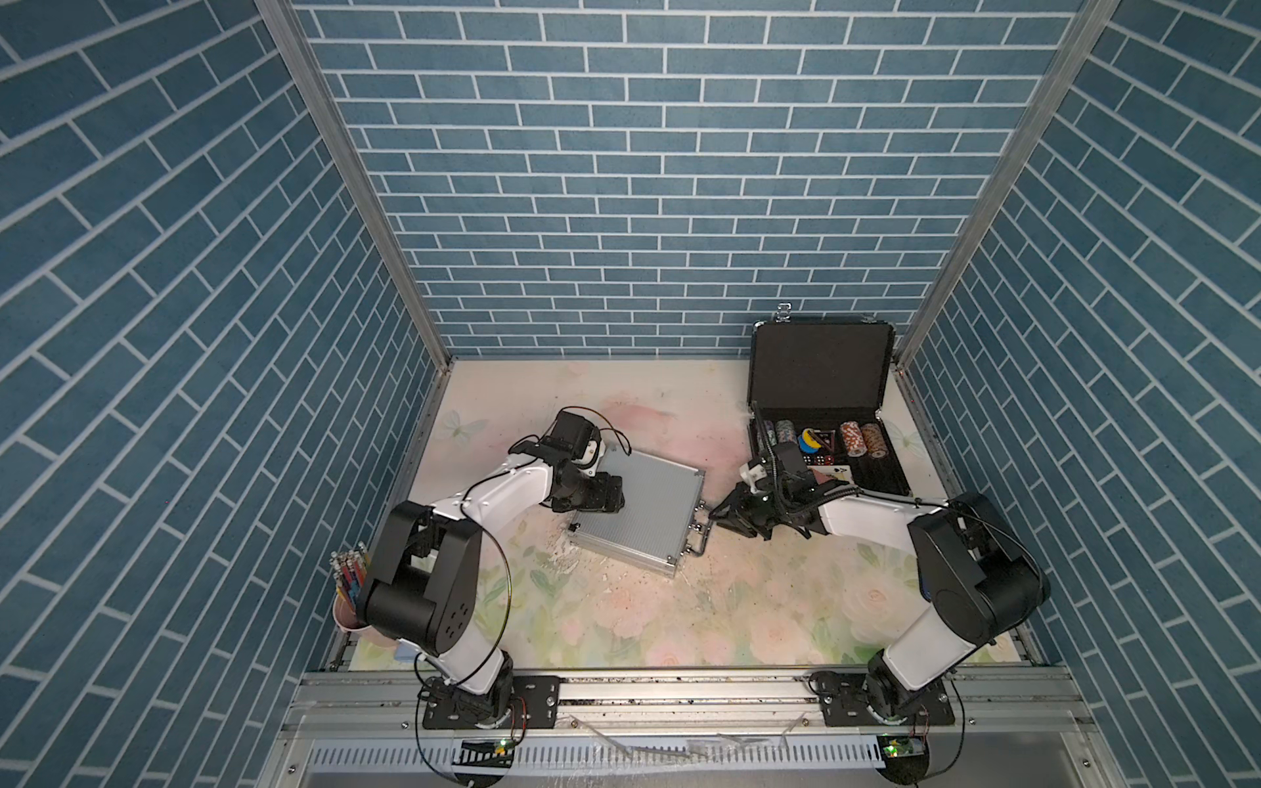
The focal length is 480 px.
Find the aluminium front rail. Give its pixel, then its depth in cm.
(323, 708), 76.1 cm
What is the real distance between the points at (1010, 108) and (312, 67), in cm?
115.1
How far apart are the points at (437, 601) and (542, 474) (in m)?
0.21
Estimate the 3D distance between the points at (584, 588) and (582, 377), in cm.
51.4
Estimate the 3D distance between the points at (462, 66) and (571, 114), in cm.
17.9
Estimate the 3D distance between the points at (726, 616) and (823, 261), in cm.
75.5
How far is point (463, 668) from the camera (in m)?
0.57
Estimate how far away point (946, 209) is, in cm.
97.1
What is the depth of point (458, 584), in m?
0.46
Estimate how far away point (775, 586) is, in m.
0.88
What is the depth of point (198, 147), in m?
0.60
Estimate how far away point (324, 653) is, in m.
0.83
